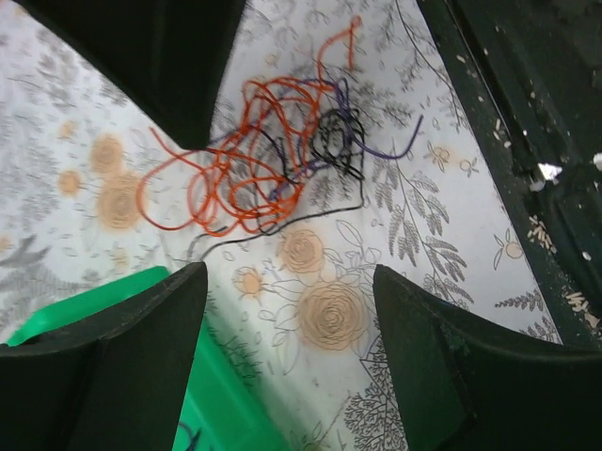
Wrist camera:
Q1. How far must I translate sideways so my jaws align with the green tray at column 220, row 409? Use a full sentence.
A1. In the left-right direction, the green tray is displaced from the claw by 3.5cm to the left.

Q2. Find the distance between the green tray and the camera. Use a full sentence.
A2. The estimated depth of the green tray from the camera is 18.2cm.

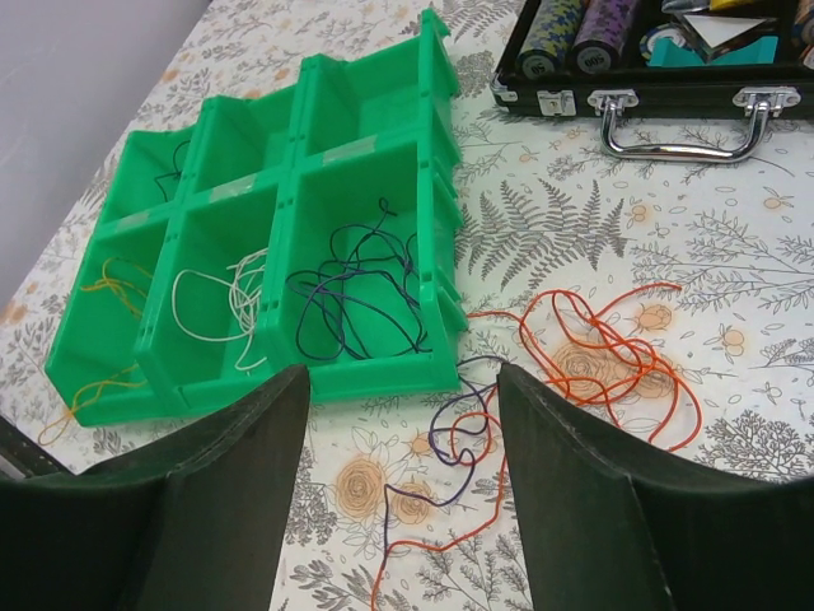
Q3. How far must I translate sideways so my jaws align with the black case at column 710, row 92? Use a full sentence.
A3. In the left-right direction, the black case at column 710, row 92 is displaced from the claw by 20.7cm to the right.

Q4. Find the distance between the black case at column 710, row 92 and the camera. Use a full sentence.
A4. The estimated depth of the black case at column 710, row 92 from the camera is 33.7cm.

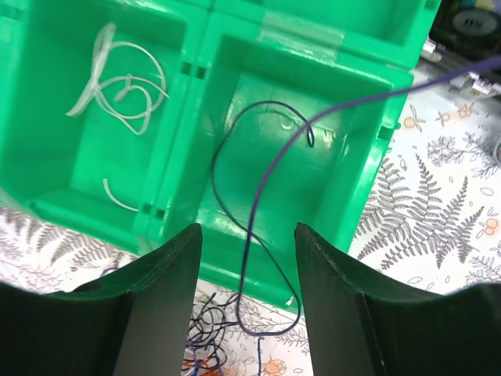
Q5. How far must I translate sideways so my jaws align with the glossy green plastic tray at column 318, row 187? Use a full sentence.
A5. In the left-right direction, the glossy green plastic tray at column 318, row 187 is displaced from the claw by 5.7cm to the right.

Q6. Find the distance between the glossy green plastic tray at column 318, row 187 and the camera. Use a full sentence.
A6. The estimated depth of the glossy green plastic tray at column 318, row 187 from the camera is 25.5cm.

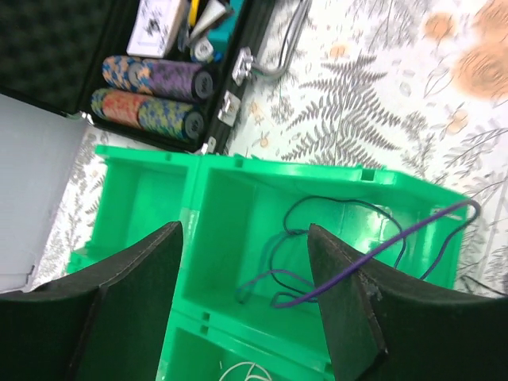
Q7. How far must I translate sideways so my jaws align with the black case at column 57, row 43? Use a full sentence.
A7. In the left-right direction, the black case at column 57, row 43 is displaced from the claw by 23.5cm to the left.

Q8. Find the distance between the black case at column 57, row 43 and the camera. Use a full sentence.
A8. The estimated depth of the black case at column 57, row 43 from the camera is 37.8cm.

